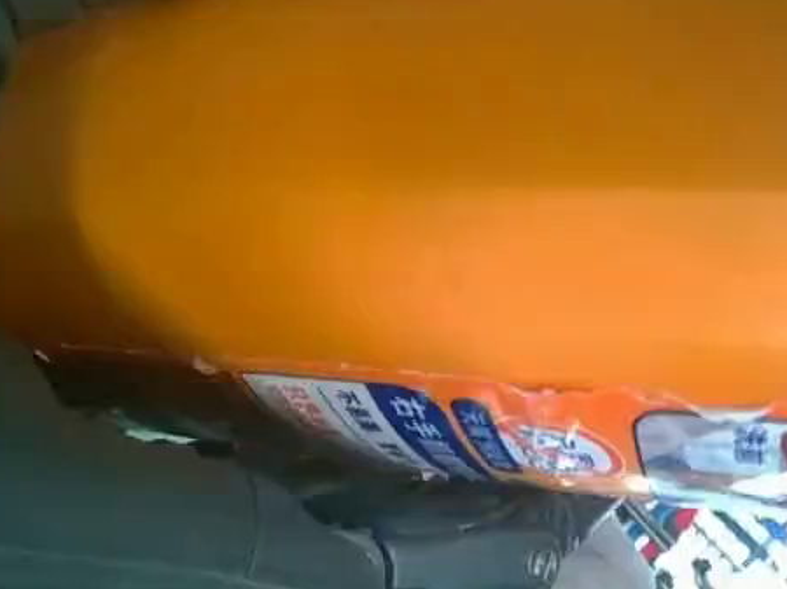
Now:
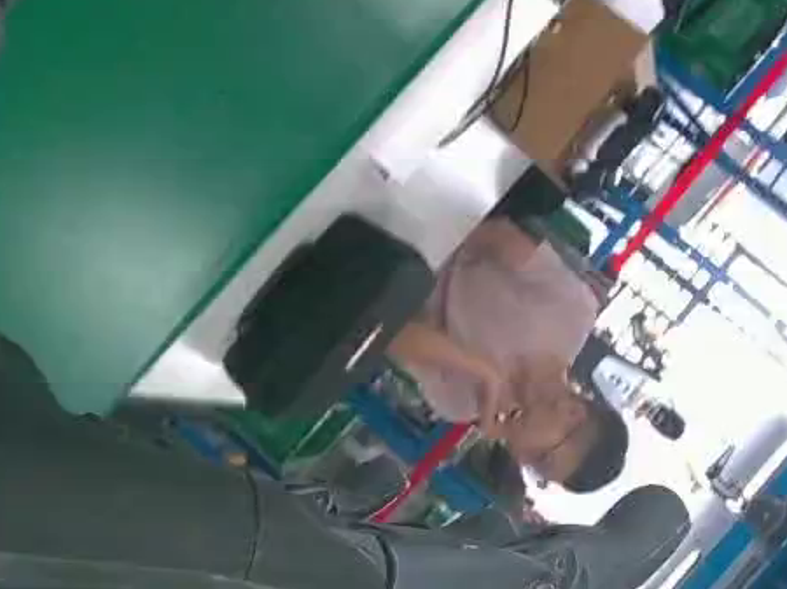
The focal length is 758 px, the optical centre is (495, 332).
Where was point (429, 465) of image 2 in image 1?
out of view
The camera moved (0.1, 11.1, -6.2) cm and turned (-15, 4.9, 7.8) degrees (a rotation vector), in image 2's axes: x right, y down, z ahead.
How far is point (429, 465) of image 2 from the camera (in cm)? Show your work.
In image 1: out of view, so can't triangulate
Depth by eye ≈ 239.7 cm
